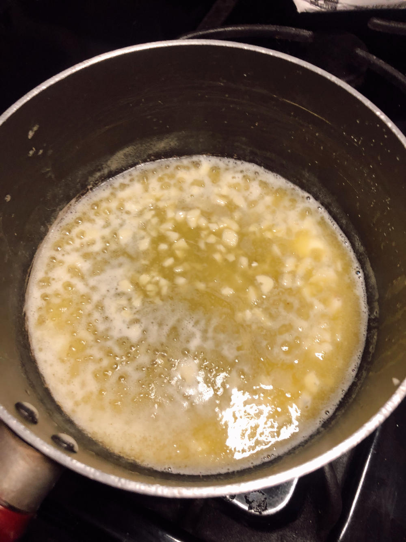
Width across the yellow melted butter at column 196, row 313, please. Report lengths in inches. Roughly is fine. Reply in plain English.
Measured across, the yellow melted butter at column 196, row 313 comes to 6 in.

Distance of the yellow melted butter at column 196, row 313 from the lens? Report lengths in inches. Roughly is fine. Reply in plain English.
The camera is separated from the yellow melted butter at column 196, row 313 by 10 in.

